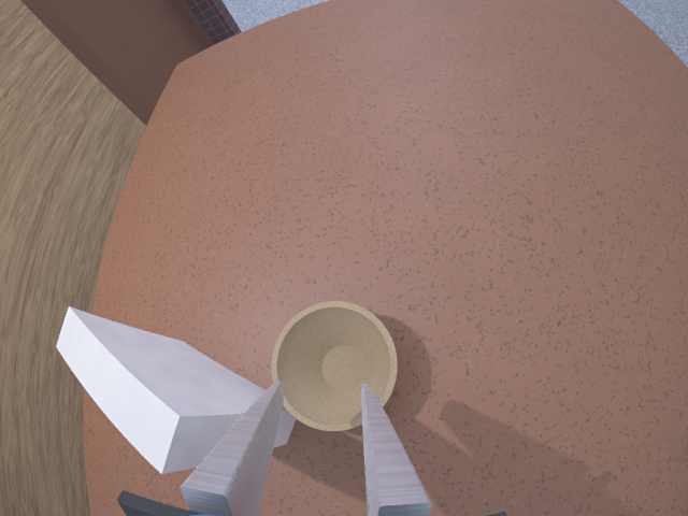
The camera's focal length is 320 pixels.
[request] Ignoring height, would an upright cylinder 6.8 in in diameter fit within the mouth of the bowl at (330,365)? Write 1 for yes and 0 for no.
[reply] 0
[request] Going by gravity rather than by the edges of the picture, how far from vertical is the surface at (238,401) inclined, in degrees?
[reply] 0
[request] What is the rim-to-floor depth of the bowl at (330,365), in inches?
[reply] 1.3
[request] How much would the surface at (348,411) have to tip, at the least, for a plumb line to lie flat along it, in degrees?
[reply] 36
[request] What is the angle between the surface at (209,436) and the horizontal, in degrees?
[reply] 90
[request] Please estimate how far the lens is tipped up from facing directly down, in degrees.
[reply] 28
